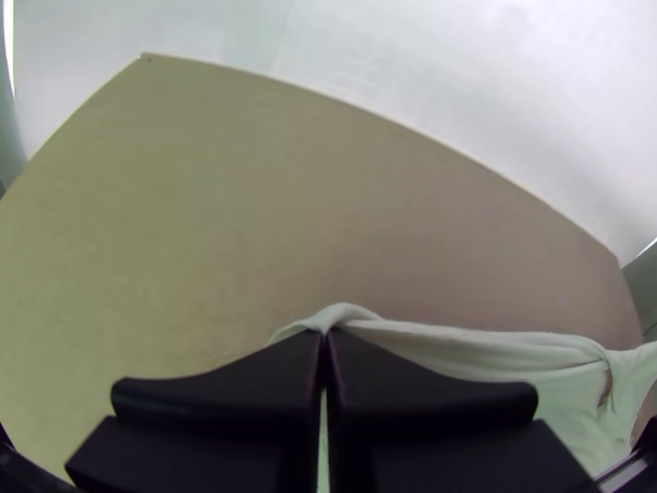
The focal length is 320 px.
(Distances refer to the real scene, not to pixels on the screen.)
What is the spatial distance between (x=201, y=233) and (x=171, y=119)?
159mm

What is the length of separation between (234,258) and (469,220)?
0.976 feet

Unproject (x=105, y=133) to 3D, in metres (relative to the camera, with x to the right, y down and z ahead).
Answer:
(-0.232, -0.119, 0.254)

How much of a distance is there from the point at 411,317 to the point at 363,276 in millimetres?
55

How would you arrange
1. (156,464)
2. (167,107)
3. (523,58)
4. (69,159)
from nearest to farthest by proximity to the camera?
(156,464) < (69,159) < (167,107) < (523,58)

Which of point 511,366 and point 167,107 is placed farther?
point 167,107

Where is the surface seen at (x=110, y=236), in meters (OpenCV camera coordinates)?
(-0.169, -0.008, 0.204)

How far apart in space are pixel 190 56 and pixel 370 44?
27.1cm

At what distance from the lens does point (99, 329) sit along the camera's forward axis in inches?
6.55

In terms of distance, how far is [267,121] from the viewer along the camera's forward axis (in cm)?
34.5

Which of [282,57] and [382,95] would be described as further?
[382,95]

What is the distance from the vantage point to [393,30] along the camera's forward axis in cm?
35.8

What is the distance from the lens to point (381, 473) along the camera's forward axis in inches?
1.28

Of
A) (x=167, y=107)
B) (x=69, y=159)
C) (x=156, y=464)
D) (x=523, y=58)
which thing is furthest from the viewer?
(x=523, y=58)

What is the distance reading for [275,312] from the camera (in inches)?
8.78

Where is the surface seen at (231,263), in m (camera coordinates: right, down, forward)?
(-0.074, 0.013, 0.232)

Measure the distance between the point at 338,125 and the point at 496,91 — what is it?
0.904 ft

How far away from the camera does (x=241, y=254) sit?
0.24m

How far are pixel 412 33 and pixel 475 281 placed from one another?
343 millimetres

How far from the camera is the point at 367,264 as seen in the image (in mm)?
278

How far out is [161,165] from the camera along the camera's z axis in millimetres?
258

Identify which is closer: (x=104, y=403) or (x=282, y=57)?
(x=104, y=403)

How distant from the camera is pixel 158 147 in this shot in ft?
0.88
